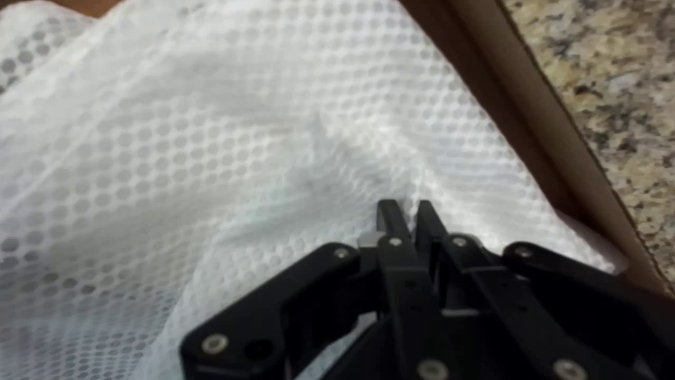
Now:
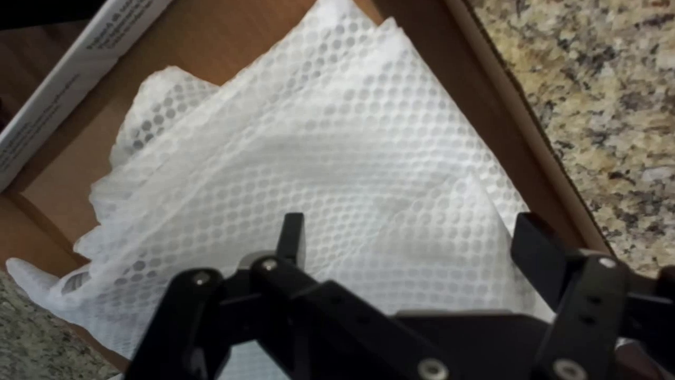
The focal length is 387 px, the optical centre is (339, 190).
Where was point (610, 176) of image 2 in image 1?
[576, 91]
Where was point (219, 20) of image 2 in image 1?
out of view
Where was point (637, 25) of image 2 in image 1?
out of view
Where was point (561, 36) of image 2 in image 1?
out of view
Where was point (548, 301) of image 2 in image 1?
on the gripper
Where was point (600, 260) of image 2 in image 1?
on the gripper
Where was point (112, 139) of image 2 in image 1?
out of view
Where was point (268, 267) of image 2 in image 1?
on the gripper
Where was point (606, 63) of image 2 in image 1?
out of view
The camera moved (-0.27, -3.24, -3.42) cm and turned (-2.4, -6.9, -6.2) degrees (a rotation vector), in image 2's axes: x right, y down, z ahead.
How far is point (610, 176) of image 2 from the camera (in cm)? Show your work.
Match in image 1: (576, 91)
Lens distortion: small
With the camera's turn undone = (576, 91) rotated by (2.4, 6.9, 6.2) degrees = (660, 95)
Disparity in y = 95 − 176 = -81 px
Pixels from centre = 95 − 190 = -95 px
Depth = (focal length × move down − pixels from centre × move ahead) ÷ disparity = (387 × (-3.24) − (-95) × (-3.42)) ÷ (-81) = (-1253.88 − 324.9) ÷ (-81) = -1578.78 ÷ (-81) = 19.5 cm
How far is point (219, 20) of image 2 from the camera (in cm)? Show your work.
Match in image 1: out of view, so can't triangulate
Estimated depth ≈ 19.9 cm
